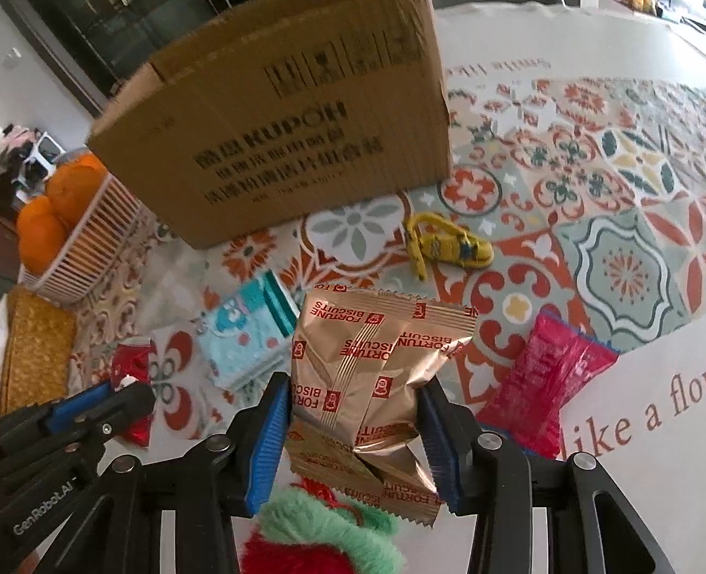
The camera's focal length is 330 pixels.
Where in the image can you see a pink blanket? I can't spot any pink blanket.
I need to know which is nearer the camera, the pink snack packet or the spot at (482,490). the spot at (482,490)
